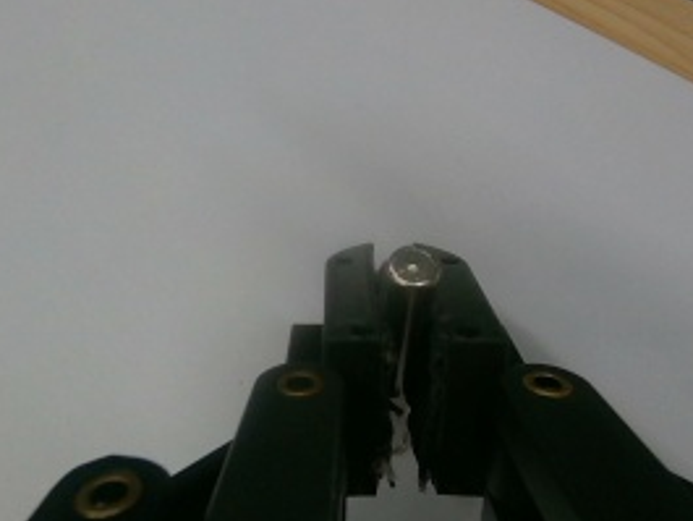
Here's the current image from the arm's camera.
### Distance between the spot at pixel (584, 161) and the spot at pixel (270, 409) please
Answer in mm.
128

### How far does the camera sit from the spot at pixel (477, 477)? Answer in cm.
8.0

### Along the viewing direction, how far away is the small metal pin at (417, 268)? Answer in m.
0.092

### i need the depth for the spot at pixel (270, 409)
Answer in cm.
6.8

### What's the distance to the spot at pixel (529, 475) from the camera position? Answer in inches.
2.5

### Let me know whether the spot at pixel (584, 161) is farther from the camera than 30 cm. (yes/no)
no

